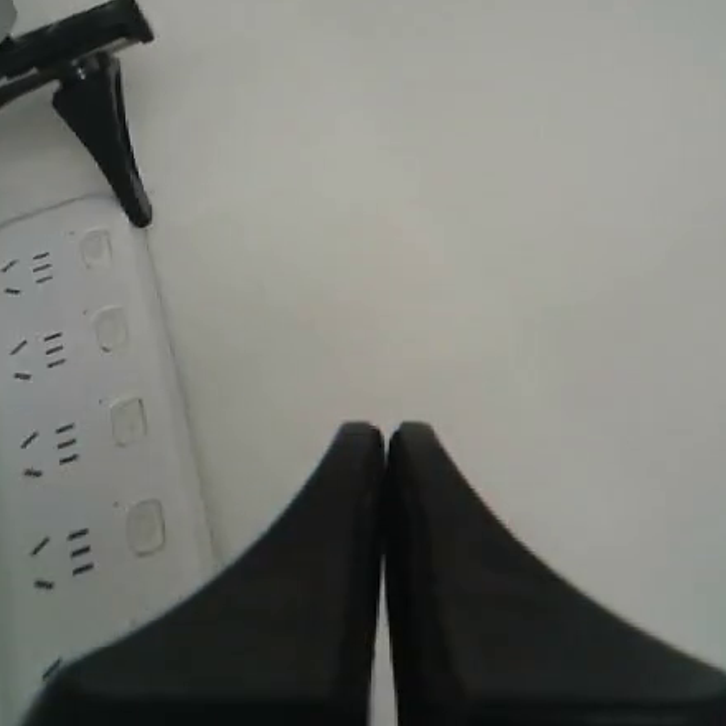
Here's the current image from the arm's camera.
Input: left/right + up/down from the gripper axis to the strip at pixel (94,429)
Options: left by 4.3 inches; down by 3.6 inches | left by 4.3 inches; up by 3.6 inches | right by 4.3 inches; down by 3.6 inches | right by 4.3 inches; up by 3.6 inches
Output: left by 4.3 inches; down by 3.6 inches
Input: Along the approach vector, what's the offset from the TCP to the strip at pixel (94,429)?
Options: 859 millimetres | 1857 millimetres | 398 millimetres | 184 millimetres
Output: 184 millimetres
